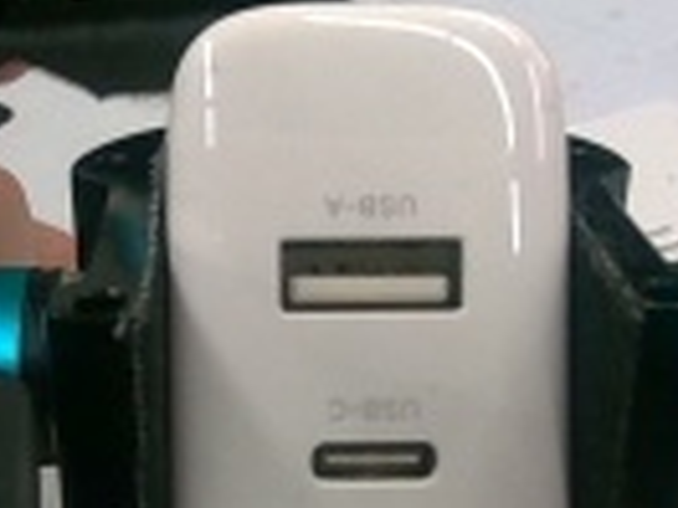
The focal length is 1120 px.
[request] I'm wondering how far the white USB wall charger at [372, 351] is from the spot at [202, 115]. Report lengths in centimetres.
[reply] 2.5 centimeters
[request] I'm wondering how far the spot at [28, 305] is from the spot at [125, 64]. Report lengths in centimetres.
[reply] 3.6 centimeters
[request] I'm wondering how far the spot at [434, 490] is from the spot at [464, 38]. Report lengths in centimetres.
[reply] 3.8 centimeters
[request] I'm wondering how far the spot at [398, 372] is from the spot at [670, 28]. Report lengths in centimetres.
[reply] 32.6 centimeters
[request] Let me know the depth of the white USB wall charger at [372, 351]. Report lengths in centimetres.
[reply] 9.5 centimeters
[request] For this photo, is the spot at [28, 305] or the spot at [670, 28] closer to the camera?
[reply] the spot at [28, 305]
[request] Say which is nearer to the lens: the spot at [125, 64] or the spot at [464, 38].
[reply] the spot at [464, 38]
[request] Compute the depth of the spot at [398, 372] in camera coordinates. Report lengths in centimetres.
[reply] 9.5 centimeters
